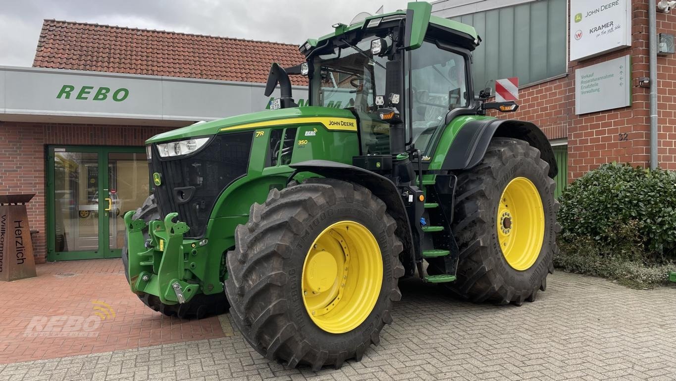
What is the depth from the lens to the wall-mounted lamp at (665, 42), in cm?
703.1
